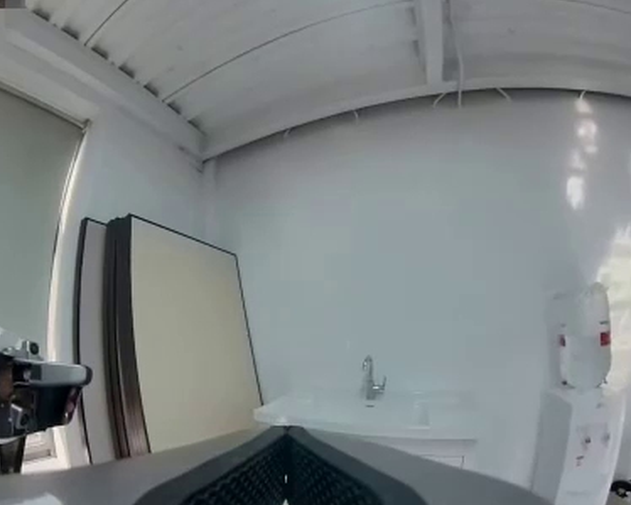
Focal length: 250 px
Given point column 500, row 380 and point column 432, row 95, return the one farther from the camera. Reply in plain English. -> Point column 432, row 95 is the more distant one.
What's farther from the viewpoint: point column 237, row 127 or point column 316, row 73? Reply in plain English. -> Point column 237, row 127 is the farther one.
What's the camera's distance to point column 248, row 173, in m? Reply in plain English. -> Approximately 2.15 m.
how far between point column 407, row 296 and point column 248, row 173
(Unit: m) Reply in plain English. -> 1.60 m or so.
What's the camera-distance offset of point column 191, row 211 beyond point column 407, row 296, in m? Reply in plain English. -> It's 0.59 m farther away.
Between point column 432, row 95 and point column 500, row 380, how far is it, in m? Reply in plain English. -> 1.96 m
